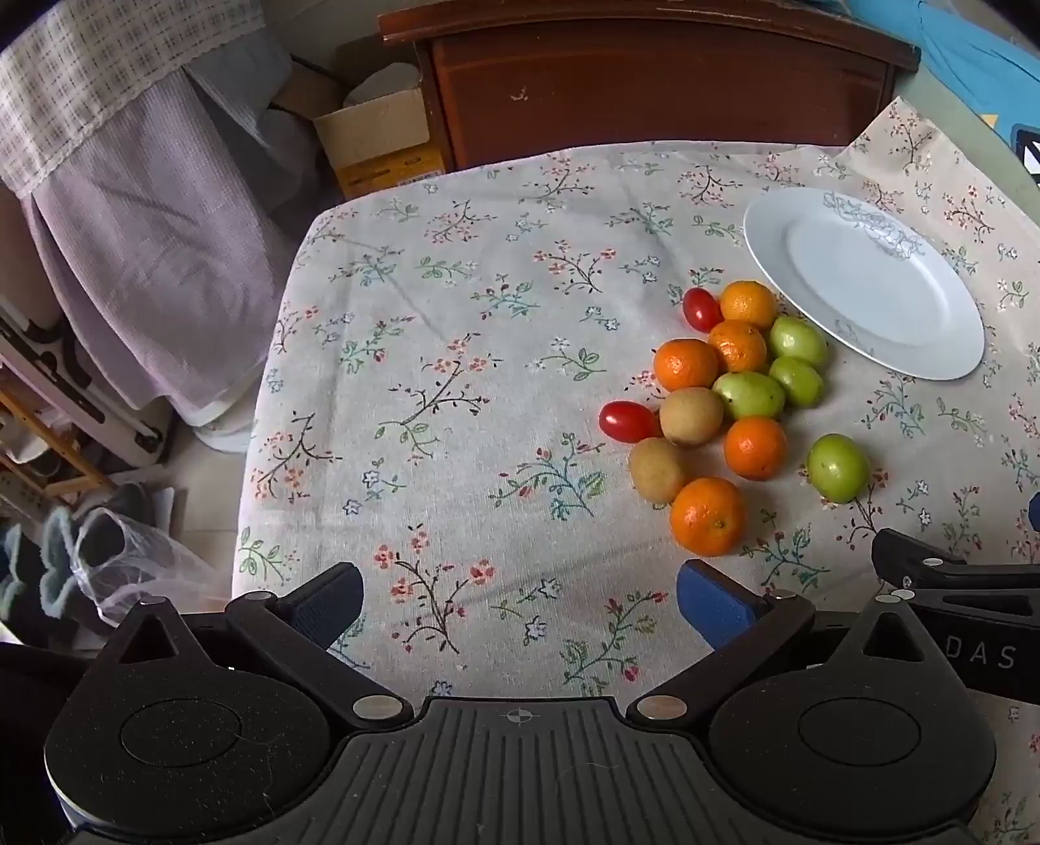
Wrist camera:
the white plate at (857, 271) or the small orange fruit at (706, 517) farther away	white plate
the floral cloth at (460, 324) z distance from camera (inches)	11
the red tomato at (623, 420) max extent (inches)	1
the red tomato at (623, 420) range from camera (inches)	9
